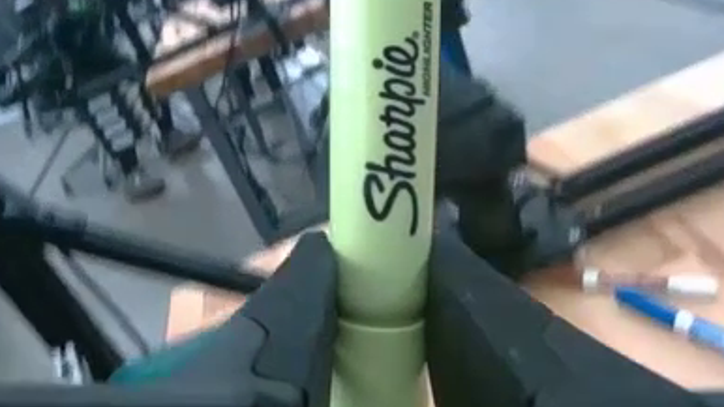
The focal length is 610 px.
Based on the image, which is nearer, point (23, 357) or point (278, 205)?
point (278, 205)

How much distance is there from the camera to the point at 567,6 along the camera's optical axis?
3195 millimetres

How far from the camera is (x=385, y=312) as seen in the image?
0.097 metres

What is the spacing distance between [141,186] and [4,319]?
921mm

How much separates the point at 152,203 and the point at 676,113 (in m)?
2.698

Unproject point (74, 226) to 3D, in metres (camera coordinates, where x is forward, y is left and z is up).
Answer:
(0.463, 0.224, -0.017)

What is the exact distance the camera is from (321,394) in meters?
0.082

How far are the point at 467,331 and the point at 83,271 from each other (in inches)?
18.68

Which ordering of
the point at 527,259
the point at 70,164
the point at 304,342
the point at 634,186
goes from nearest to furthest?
1. the point at 304,342
2. the point at 527,259
3. the point at 634,186
4. the point at 70,164

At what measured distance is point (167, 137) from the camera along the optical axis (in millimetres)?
3402

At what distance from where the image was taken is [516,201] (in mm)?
522

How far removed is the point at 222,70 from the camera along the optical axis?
1.712 meters

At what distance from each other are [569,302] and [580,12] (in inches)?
115.05

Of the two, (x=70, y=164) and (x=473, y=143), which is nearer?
(x=473, y=143)

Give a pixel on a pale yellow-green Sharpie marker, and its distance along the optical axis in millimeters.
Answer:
(381,119), 93 millimeters

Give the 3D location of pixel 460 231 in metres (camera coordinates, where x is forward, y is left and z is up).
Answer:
(0.535, -0.084, -0.023)

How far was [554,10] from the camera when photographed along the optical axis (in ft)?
10.538

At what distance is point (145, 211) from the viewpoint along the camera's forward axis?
9.549ft
